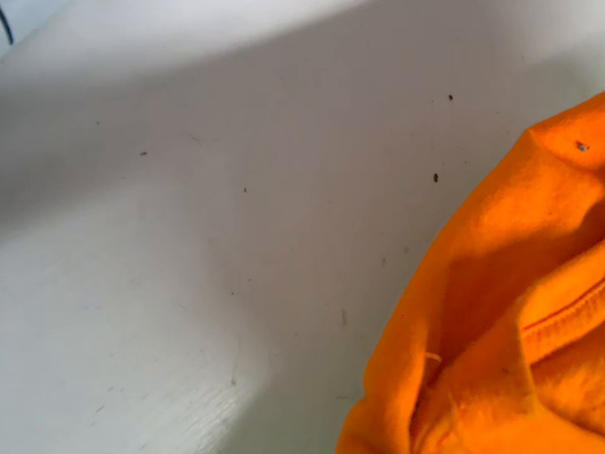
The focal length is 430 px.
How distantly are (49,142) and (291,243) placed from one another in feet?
0.266

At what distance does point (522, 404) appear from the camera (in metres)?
0.092

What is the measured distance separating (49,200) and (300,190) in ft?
0.257

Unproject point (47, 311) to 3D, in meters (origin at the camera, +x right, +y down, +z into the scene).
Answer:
(-0.073, 0.023, 0.150)

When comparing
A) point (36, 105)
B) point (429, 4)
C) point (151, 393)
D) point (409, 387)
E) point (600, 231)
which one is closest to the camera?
point (409, 387)

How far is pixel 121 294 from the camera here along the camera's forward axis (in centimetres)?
15.7

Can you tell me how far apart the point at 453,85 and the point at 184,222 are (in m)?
0.137

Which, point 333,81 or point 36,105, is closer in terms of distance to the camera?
point 36,105

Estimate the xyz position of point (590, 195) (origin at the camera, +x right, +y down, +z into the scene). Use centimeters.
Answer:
(9.3, -0.9, 12.0)

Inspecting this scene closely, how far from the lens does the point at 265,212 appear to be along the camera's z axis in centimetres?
17.3

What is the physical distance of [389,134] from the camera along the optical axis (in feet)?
0.619

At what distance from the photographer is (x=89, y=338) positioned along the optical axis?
0.156m

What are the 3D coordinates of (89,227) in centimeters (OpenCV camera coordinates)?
(-6.2, 0.0, 15.1)

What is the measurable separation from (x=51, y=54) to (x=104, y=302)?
0.232ft

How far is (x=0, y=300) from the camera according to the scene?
14.6cm

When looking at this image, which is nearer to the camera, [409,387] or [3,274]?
[409,387]

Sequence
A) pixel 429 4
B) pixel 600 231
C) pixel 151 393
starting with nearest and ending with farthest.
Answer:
pixel 600 231 < pixel 151 393 < pixel 429 4

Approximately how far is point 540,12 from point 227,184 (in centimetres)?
19.7

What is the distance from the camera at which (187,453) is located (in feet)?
0.570

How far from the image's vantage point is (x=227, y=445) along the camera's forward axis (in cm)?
18.0

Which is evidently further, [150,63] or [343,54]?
[343,54]

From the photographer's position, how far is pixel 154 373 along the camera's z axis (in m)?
0.165

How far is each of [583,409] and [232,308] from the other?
12.5 centimetres
